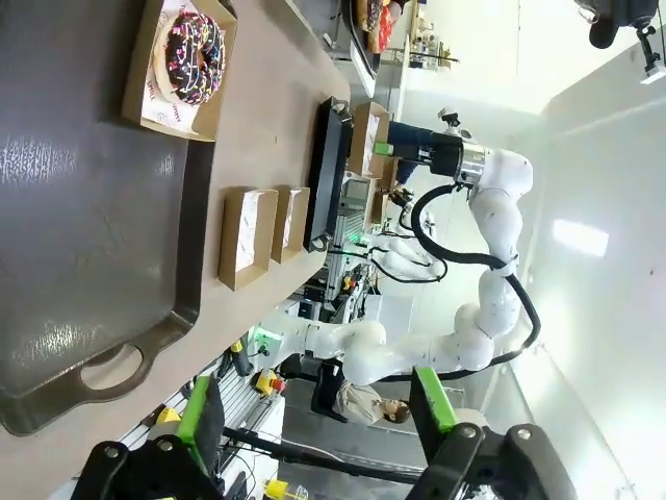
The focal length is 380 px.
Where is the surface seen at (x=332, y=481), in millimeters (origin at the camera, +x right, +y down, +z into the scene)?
(62, 2375, 3521)

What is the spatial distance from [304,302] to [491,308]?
2376 mm

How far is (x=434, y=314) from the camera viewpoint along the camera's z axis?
4.385 m

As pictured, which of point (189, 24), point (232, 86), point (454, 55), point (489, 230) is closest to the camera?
point (189, 24)

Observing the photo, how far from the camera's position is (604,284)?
2.141 meters

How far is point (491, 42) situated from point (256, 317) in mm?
4364

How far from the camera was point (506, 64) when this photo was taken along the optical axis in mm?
3629

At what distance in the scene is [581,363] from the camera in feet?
7.269

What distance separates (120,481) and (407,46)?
4639 millimetres

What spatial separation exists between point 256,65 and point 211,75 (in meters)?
0.216

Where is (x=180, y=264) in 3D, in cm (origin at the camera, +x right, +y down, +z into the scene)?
(-17.2, 0.8, 42.3)

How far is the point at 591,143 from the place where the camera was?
2.559 meters

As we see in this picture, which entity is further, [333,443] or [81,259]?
[333,443]

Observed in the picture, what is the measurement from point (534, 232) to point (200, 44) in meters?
4.215

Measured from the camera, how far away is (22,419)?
7.99 inches

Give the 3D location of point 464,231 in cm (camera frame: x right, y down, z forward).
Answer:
(171.9, -32.0, 448.2)

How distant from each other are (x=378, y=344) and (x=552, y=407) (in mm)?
2321

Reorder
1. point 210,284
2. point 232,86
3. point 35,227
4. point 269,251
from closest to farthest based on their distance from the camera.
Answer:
point 35,227 → point 232,86 → point 210,284 → point 269,251

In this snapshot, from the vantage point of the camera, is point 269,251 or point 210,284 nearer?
point 210,284

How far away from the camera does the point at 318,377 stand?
333.2 centimetres

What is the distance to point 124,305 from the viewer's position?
0.338 meters

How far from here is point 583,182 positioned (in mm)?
2686

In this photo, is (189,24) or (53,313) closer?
(53,313)
